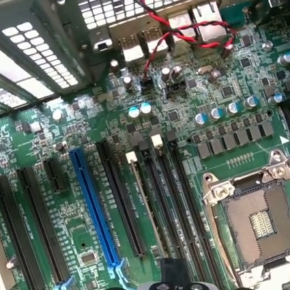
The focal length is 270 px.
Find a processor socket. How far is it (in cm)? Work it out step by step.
Pixel: (262, 225)
Opposite edges: (244, 174), (282, 287)
Span in the image = √((282 - 244)² + (287 - 174)²) = 119 px
True span ≈ 8.8 cm
Depth = focal length × true span / span in the image = 270 × 8.8 / 119 = 20.0 cm
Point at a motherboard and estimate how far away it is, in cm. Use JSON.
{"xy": [105, 116], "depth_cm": 20.5}
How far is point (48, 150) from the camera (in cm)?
20.4
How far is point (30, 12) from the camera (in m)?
0.104
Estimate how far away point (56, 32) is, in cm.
12.5
